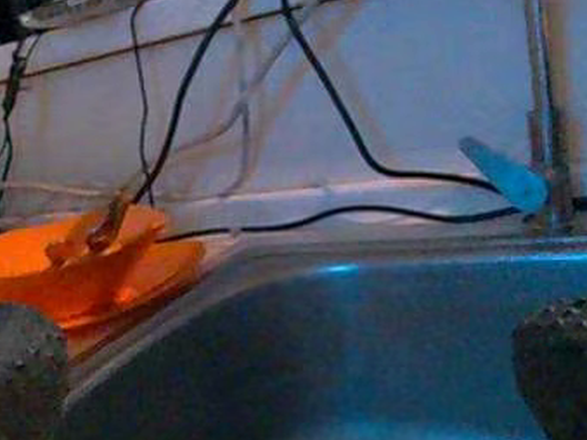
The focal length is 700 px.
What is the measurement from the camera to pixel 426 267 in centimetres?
50.7

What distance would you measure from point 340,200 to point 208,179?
0.141m

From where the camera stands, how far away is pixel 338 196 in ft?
2.038

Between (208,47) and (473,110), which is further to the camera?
(208,47)

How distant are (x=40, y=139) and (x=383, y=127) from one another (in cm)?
40.8

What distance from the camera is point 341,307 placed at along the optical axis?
0.537 metres

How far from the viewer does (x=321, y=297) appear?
53.9 centimetres

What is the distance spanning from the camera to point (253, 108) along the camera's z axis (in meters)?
0.627

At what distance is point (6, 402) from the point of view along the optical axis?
0.253ft

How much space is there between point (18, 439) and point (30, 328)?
1.8 centimetres

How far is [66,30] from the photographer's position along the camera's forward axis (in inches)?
26.82

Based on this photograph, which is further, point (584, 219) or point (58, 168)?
point (58, 168)

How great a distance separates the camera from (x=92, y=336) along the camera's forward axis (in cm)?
48.4

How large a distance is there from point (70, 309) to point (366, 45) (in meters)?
0.301

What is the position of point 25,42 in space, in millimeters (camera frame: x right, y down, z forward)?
(-275, -181, 713)

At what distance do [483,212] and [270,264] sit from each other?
17.2cm

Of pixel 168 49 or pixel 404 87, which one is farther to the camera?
pixel 168 49

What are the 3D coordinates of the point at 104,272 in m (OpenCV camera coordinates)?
(-0.137, 0.038, 0.496)

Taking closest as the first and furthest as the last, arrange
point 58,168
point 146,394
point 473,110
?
point 146,394, point 473,110, point 58,168

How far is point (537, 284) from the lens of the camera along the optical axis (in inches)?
18.67

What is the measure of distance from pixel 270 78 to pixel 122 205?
211 mm

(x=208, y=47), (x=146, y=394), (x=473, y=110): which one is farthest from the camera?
(x=208, y=47)

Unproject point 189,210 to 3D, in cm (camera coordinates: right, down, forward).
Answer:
(-10.5, -0.9, 69.9)
